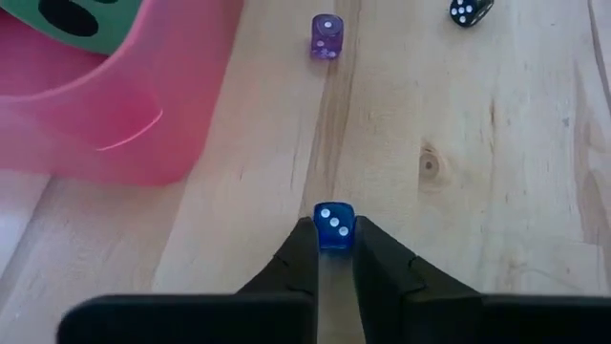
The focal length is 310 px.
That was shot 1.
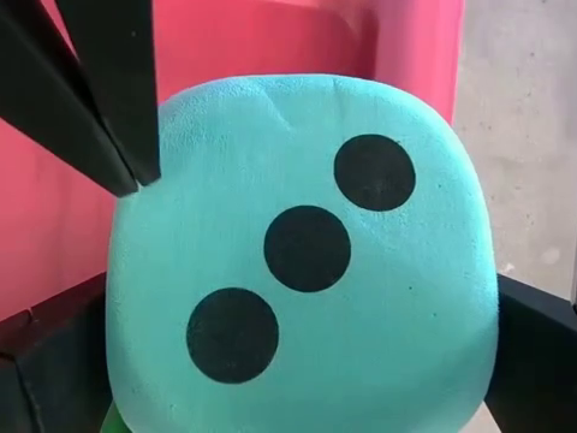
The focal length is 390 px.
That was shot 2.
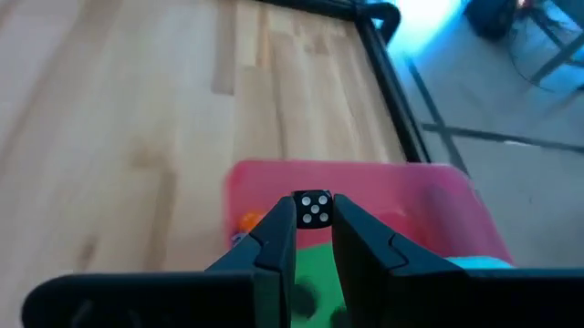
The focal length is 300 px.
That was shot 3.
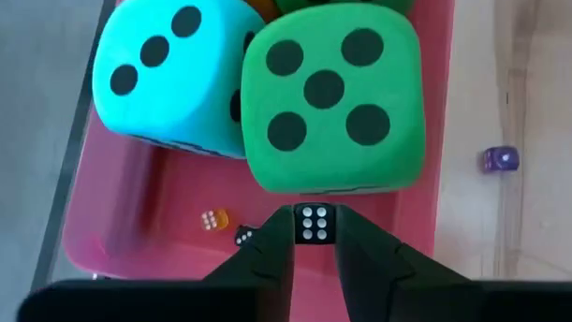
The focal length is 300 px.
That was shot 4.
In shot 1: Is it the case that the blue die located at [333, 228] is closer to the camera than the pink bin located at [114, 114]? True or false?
False.
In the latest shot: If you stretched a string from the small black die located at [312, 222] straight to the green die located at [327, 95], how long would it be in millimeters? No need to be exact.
Roughly 52 millimeters.
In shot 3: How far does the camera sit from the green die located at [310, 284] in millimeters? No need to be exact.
Roughly 139 millimeters.
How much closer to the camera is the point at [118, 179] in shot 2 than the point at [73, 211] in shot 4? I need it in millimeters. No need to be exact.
100 millimeters.
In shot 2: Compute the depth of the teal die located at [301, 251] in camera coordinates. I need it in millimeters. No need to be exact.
Roughly 77 millimeters.
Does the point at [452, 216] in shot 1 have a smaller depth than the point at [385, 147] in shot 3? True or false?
True.
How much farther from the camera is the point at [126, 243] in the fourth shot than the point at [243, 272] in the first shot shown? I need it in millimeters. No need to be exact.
87 millimeters.
